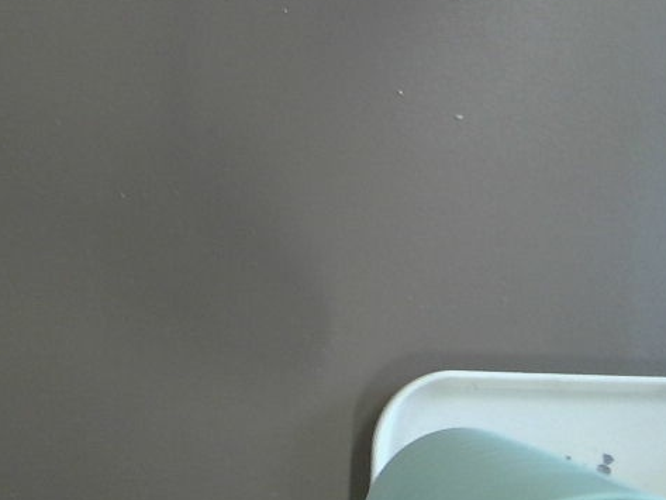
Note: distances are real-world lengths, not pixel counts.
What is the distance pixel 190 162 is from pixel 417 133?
0.102 metres

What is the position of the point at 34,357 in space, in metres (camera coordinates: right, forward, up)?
(-0.118, 0.258, -0.042)

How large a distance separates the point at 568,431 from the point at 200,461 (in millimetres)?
158

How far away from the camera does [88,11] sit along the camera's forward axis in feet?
0.914

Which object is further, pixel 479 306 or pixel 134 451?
pixel 479 306

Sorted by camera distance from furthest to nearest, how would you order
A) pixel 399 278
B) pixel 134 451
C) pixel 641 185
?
pixel 641 185
pixel 399 278
pixel 134 451

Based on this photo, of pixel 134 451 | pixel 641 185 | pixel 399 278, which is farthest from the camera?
pixel 641 185

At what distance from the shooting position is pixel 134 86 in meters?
0.278

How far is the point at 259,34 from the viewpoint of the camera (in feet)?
0.952

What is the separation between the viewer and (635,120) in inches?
12.43

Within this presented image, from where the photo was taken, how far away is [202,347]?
0.882 ft

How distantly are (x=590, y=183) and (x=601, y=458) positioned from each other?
0.124 metres

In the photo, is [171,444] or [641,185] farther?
[641,185]

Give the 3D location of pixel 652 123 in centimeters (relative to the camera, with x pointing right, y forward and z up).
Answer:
(15.4, 31.7, 6.1)

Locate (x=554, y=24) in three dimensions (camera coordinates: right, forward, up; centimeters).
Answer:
(10.6, 31.5, 10.9)

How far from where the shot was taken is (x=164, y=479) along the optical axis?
260 millimetres

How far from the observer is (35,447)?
25.4 cm

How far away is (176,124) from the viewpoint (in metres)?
0.279

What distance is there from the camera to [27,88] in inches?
10.65

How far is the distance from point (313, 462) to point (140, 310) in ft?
0.310

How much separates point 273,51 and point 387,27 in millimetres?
54

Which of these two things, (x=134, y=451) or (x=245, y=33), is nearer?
(x=134, y=451)

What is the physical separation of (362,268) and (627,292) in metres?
0.125
